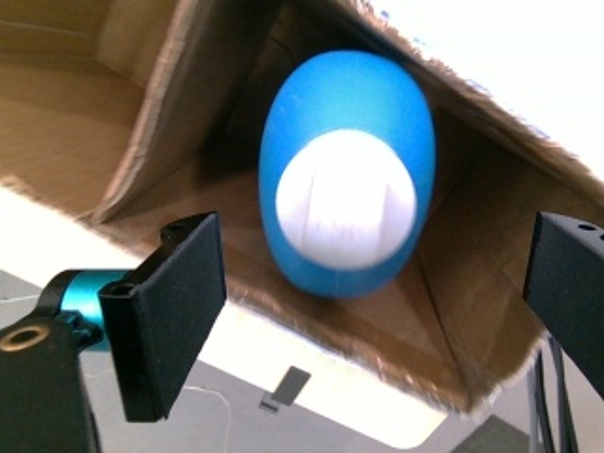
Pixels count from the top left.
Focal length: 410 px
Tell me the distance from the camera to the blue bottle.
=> It's 8.8 centimeters away.
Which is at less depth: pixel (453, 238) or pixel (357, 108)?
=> Pixel (357, 108) sits closer.
